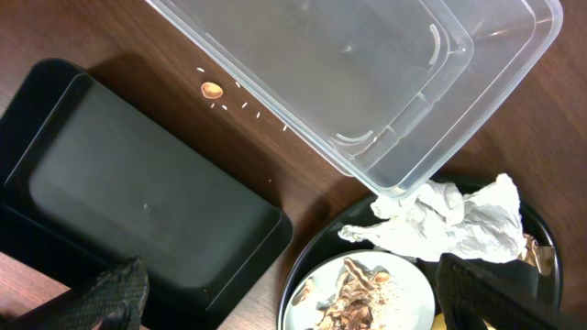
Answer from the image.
> Give the along-axis distance from the fingertip plane to the shallow black rectangular tray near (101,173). A rough figure will do.
199 millimetres.
> Q: fingertip offset to the plate near (415,297) in gripper frame? A rough figure will do.
Right: 148 millimetres; down: 233 millimetres; forward: 185 millimetres.
> Tell me which way, left or right, the TCP should go for the shallow black rectangular tray.
Left.
